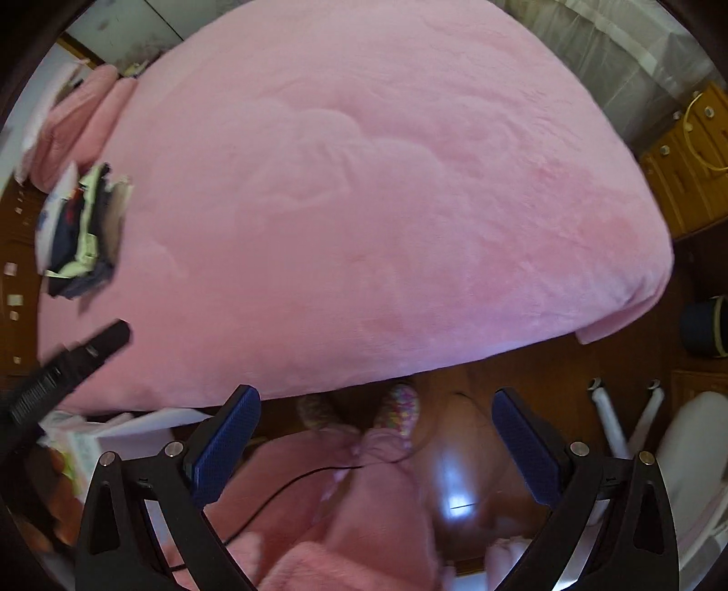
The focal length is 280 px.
(1) Is pixel <168, 203> nearer than 290mm to the camera or not? Return a boolean.
Solution: false
(2) At what distance from the camera does pixel <417, 318> appear?
Solution: 514mm
(3) In this picture, how far from the camera is pixel <180, 211>?
Solution: 606mm
